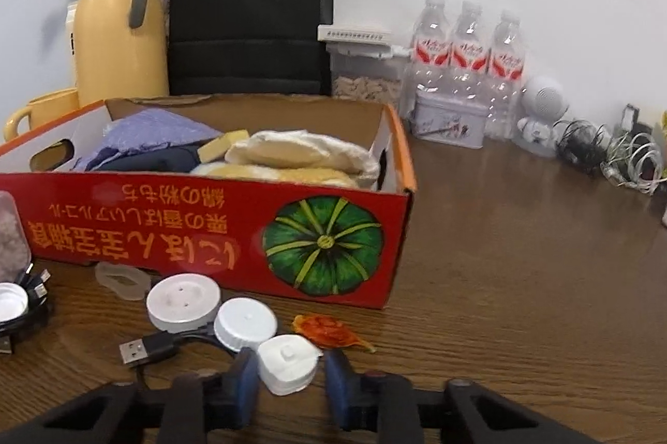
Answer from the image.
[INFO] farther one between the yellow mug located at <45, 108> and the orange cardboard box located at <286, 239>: yellow mug
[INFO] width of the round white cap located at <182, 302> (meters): 0.04
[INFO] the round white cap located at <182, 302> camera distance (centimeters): 20
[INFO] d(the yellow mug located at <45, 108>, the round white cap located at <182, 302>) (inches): 19
